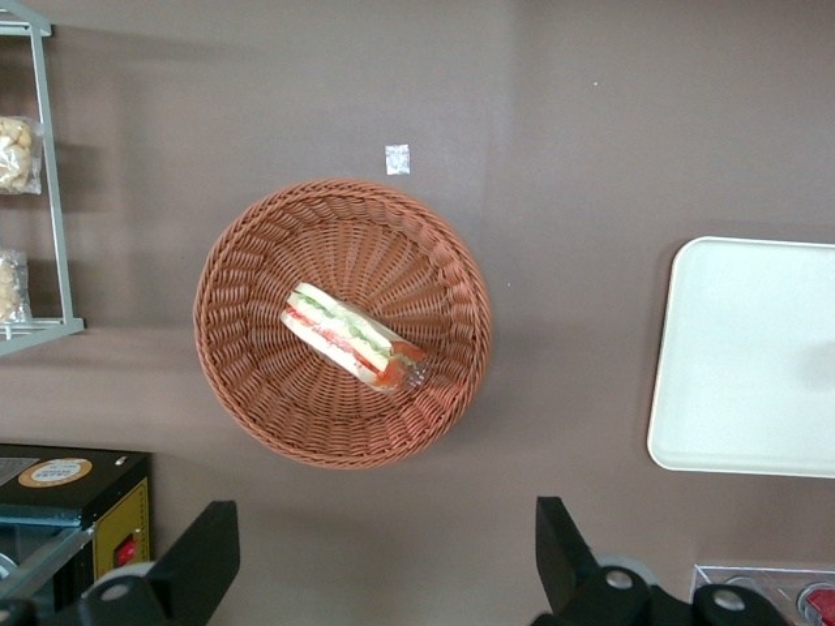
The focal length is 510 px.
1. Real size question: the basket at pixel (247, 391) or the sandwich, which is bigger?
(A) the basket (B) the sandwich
A
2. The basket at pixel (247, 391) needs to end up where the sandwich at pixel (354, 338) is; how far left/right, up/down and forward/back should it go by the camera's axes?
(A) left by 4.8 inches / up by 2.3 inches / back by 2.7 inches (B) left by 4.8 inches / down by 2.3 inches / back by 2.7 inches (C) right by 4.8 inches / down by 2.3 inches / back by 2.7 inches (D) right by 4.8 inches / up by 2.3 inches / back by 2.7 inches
D
